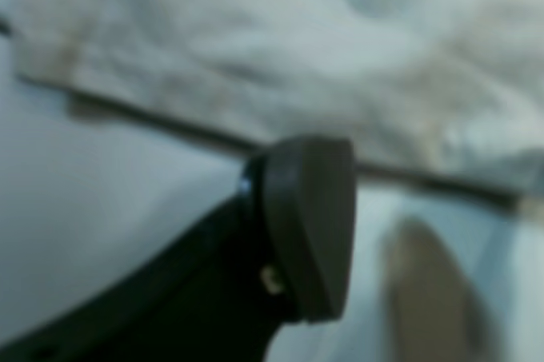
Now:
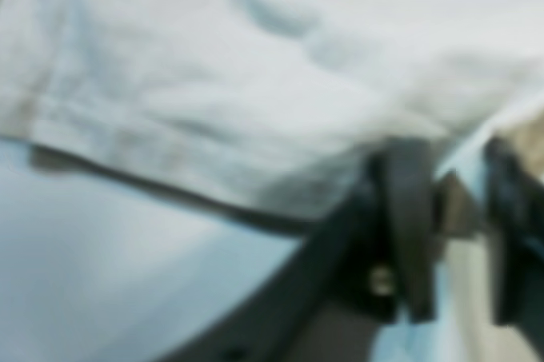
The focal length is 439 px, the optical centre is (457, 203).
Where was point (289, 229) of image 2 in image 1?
hidden
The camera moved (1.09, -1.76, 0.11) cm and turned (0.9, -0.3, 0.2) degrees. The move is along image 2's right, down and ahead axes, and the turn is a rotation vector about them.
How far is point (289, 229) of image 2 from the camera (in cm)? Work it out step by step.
Match in image 1: hidden, so can't triangulate
Depth ≈ 12.3 cm
